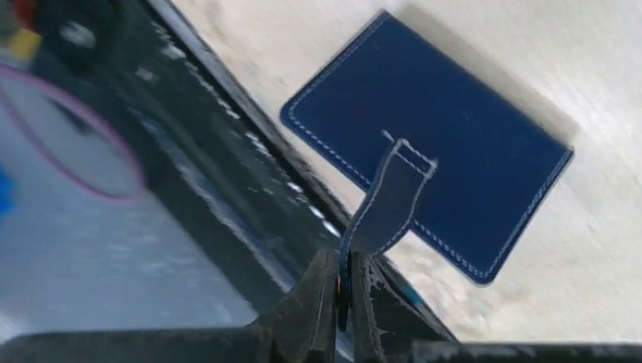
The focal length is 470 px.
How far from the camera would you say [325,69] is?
192mm

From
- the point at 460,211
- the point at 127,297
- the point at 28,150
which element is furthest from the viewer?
the point at 127,297

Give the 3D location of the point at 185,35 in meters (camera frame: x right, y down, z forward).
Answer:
(-0.081, -0.088, 0.288)

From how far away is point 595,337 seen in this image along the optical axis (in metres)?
0.24

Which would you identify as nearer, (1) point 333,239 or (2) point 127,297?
(1) point 333,239

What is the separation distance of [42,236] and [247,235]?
10.04 inches

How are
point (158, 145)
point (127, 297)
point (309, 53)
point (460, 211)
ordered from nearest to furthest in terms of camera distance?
point (460, 211)
point (309, 53)
point (158, 145)
point (127, 297)

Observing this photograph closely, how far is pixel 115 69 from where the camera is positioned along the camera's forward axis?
320 millimetres

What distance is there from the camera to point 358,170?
178mm

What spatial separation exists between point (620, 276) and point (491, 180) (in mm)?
101

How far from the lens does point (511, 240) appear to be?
0.18 meters

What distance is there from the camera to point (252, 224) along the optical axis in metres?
0.33

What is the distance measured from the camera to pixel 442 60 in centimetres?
20.2

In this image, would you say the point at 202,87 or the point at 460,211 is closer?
the point at 460,211

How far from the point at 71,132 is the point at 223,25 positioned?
0.575 feet

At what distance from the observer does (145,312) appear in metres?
0.44

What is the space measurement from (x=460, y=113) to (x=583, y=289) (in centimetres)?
12.3

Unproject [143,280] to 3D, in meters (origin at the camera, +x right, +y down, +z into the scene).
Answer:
(-0.153, 0.086, 0.417)

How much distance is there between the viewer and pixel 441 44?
8.51 inches

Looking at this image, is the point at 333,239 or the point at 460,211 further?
the point at 333,239

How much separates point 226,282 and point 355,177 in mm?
216

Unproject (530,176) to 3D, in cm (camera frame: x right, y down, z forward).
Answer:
(8.5, -0.2, 18.6)
